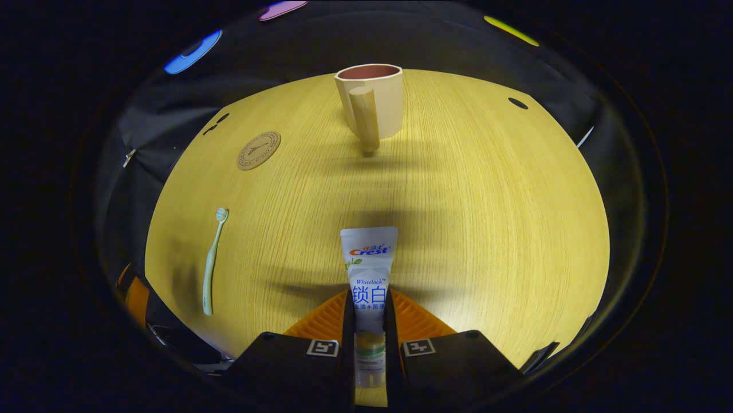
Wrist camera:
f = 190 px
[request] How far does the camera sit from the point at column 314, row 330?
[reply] Close to 0.080 m.
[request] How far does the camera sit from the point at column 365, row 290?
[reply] Close to 0.126 m.
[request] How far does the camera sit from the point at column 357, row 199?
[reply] Close to 0.197 m.
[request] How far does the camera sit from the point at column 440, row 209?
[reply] Close to 0.180 m.
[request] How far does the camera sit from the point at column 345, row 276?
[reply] Close to 0.164 m.
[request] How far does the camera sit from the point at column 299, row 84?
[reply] Close to 0.372 m.
